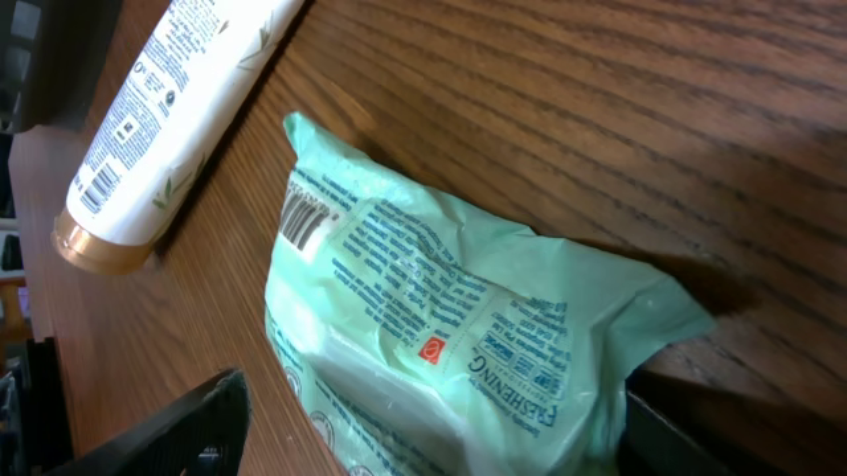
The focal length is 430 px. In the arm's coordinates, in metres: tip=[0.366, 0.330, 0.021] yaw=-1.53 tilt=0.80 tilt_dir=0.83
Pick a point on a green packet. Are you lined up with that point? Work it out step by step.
Green packet: at (466, 329)
Spot straight below the gripper: (418, 393)
Offset right in the image ~ 0.014 m
Offset up in the image ~ 0.015 m
Image right, in the arm's axes = (cos(yaw), sin(yaw)) = (cos(-1.53), sin(-1.53)) = (0.041, -0.999)
Image up, in the arm's axes = (-sin(yaw), cos(yaw)) = (0.999, 0.041)
Move = offset right * image right + offset up * image up = 0.014 * (0.041, -0.999) + 0.015 * (0.999, 0.041) = (0.016, -0.013) m
Target = tip + move = (0.366, 0.330) + (0.016, -0.013) = (0.382, 0.317) m
Distance to move = sqrt(0.016**2 + (-0.013)**2) = 0.021 m
Lined up (within 0.02 m)? 0.021 >= 0.02, so no
